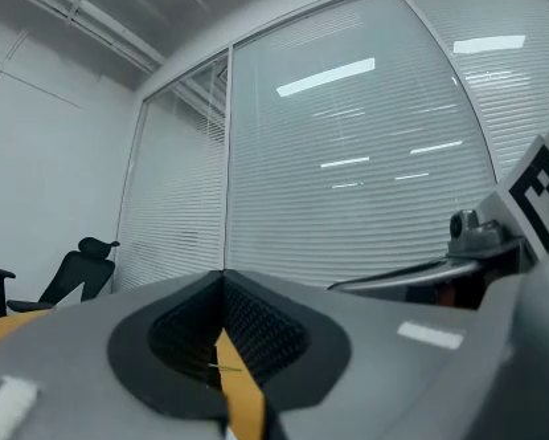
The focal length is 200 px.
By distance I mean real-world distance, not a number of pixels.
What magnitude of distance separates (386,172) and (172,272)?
3.702 feet

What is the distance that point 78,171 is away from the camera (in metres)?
1.090

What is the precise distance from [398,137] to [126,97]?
2312mm

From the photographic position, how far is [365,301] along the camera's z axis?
0.084 metres

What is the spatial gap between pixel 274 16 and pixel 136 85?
1.689 m

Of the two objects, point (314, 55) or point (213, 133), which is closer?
point (314, 55)

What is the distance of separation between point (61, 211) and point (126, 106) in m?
1.234

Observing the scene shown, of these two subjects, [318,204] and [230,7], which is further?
[230,7]

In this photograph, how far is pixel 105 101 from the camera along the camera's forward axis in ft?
3.997

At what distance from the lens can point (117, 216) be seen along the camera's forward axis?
139.5 centimetres

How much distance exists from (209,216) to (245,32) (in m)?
1.253

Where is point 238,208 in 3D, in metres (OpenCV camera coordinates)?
(-0.164, -0.050, 0.924)

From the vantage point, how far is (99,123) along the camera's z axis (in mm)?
1203

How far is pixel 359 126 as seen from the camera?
73.8cm

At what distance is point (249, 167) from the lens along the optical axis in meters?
0.916

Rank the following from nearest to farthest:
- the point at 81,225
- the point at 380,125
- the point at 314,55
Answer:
the point at 380,125, the point at 314,55, the point at 81,225

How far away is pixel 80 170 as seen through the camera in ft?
3.604

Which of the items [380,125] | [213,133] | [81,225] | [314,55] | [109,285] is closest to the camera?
[380,125]

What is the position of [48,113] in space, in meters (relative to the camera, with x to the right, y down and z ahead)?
(-1.762, -0.763, 0.773)

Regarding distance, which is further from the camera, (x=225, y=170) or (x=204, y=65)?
(x=204, y=65)

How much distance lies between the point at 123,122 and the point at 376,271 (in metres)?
2.234

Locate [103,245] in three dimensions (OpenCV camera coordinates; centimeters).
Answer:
(-113.6, 24.1, 107.2)

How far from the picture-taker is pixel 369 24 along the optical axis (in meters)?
0.696
